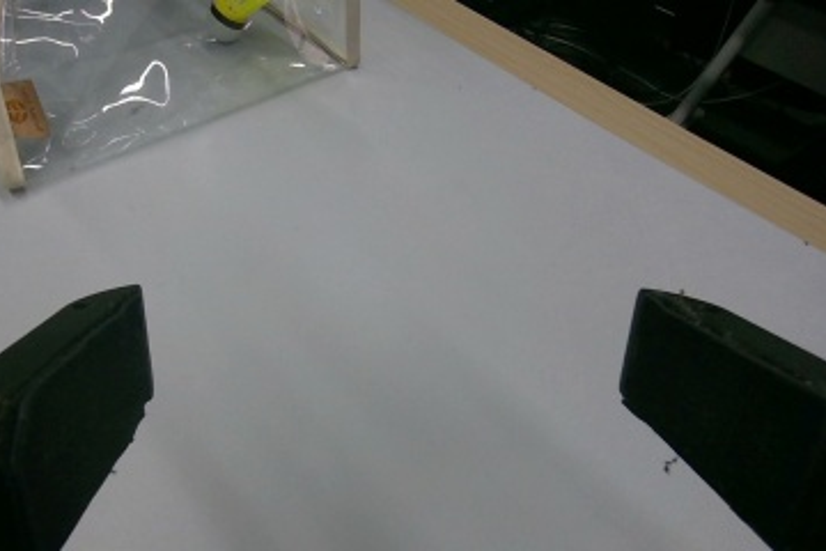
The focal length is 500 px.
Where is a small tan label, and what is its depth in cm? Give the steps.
Location: (24, 109)
Edges: (16, 82), (33, 137)
Apparent span = √((33 - 16)² + (137 - 82)²) = 58 px
Physical span ≈ 3.0 cm
Distance from the camera = focal length × physical span / apparent span = 500 × 3.0 / 58 = 25.9 cm
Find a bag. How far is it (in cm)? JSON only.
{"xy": [65, 79], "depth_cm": 33.4}
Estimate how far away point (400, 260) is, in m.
0.268
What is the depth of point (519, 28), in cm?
173.5
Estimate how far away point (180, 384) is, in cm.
21.6
